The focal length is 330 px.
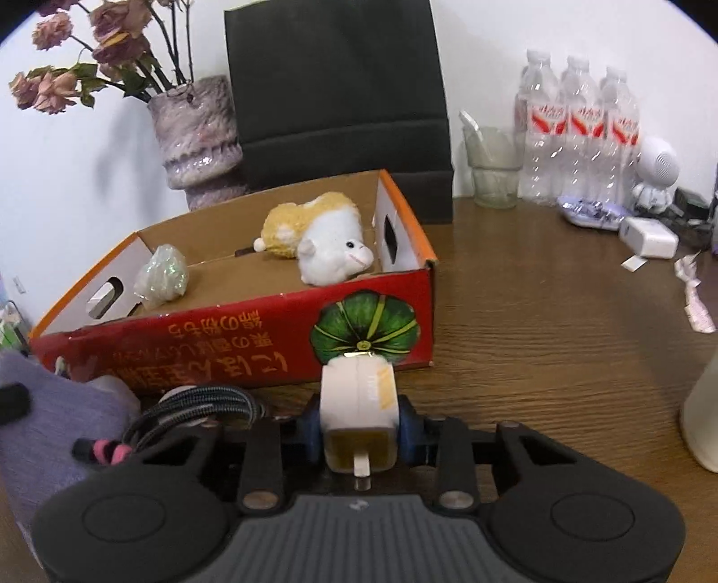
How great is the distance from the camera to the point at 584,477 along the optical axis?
0.054m

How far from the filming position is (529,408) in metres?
0.159

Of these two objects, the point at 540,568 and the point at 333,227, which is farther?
the point at 333,227

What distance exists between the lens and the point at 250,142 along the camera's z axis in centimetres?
34.4

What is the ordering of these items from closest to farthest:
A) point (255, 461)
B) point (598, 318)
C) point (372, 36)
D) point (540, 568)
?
point (540, 568)
point (255, 461)
point (598, 318)
point (372, 36)

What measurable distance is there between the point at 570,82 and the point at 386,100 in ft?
0.855

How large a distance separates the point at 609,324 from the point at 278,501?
24.3 cm

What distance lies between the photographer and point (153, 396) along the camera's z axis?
202mm

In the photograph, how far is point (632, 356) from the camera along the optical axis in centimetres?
16.8

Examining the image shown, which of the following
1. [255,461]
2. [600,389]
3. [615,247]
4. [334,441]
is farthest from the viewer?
[615,247]

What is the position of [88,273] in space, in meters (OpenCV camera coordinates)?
(-0.283, -0.052, 0.257)

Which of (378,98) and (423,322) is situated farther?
(378,98)

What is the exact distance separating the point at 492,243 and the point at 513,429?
0.266 meters

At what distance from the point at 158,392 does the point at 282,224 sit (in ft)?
0.622

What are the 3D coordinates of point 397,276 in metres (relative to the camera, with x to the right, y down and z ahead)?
(0.017, -0.021, 0.150)

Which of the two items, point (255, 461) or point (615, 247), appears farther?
point (615, 247)

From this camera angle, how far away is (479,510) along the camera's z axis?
0.053 m

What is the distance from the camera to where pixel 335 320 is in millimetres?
163

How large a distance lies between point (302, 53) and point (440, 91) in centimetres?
15.8

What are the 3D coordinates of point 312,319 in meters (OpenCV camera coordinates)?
(-0.024, -0.002, 0.162)

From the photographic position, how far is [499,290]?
24.5 centimetres

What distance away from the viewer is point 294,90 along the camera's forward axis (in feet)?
0.995

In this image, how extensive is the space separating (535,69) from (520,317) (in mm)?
348
